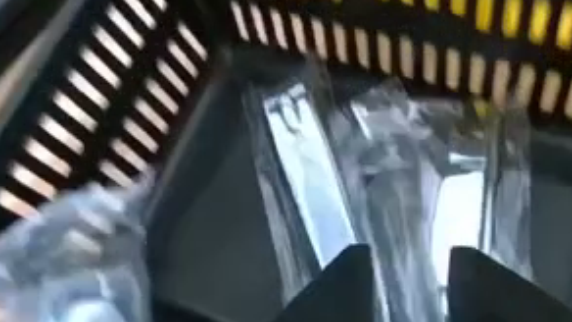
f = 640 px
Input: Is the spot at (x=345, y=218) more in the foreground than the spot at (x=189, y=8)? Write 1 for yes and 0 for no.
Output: 1
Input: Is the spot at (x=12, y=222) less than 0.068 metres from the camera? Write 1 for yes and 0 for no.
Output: 0
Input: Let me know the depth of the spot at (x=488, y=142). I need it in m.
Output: approx. 0.169 metres
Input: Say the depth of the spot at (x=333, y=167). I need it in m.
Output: approx. 0.171 metres
